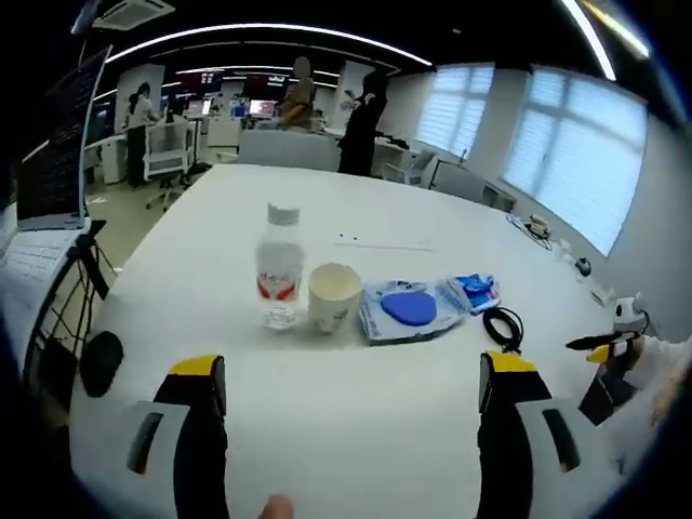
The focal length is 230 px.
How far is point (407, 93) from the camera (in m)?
4.147
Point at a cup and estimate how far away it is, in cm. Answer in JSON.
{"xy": [335, 287], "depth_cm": 28.3}
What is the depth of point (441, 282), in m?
0.446
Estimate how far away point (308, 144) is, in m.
1.004
